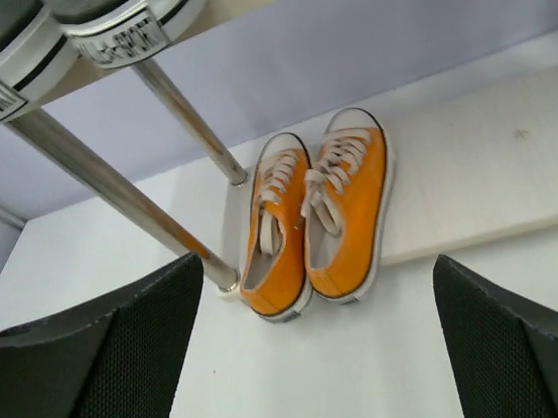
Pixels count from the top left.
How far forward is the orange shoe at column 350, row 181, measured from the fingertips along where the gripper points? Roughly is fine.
Around 8 inches.
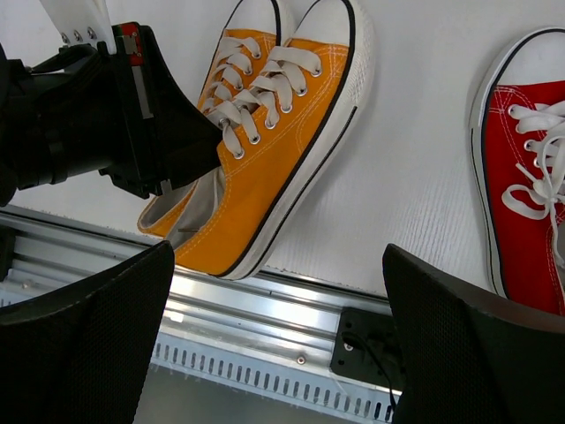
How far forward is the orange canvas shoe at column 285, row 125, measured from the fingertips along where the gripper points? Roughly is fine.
Around 5 inches.
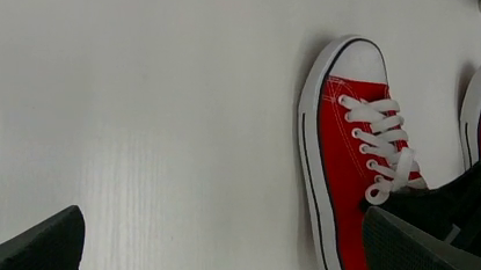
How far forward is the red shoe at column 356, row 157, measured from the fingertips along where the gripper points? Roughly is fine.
Around 8 inches.
